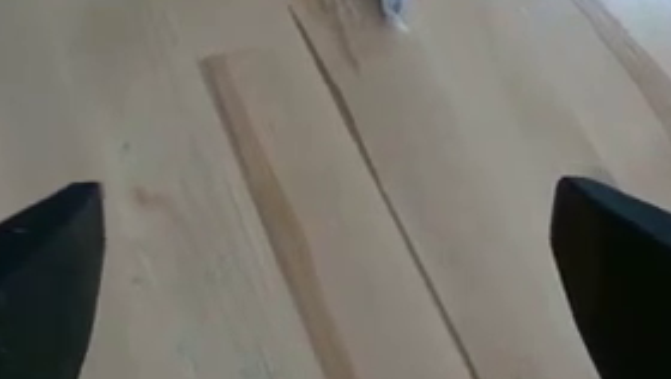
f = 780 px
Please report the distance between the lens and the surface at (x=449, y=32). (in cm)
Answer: About 31.5cm from the camera.
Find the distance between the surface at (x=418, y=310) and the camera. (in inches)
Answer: The surface at (x=418, y=310) sits about 10.3in away.
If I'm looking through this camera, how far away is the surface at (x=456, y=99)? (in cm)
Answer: Its depth is about 30.1cm.
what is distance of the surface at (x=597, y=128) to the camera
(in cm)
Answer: Around 30.8cm.
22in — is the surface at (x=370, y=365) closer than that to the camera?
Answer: yes
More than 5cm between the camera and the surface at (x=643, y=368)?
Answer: yes
